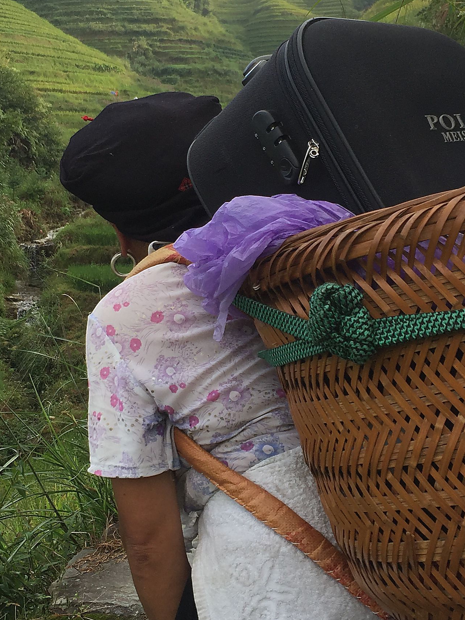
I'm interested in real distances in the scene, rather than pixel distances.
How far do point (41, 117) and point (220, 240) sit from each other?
8156 millimetres

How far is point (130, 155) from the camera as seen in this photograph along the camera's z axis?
1080 millimetres

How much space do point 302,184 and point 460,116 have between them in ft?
0.57

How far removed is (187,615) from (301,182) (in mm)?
472

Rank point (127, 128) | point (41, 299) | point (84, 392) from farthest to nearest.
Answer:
point (41, 299) → point (84, 392) → point (127, 128)

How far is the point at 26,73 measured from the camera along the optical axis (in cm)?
874

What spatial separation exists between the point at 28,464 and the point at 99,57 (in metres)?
7.90

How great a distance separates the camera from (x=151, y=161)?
1083 millimetres

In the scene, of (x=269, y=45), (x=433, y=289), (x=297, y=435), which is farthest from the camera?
(x=269, y=45)

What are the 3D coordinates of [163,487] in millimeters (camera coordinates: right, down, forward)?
(-73, 187, 878)

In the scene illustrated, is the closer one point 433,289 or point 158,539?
point 433,289

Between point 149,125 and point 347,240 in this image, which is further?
point 149,125

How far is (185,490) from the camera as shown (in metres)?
0.89

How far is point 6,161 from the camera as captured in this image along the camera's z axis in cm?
806

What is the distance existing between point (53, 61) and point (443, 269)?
30.4 ft

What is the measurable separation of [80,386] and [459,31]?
9.49 ft

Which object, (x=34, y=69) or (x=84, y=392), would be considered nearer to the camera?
(x=84, y=392)

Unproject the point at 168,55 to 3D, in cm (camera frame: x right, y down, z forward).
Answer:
(-81, -321, 1042)

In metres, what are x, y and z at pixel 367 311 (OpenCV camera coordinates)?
(0.10, 0.00, 0.60)

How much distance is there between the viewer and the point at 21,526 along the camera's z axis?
10.2ft

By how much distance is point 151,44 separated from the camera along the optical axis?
412 inches

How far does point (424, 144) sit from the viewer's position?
2.54ft

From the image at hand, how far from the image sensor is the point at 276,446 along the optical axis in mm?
834
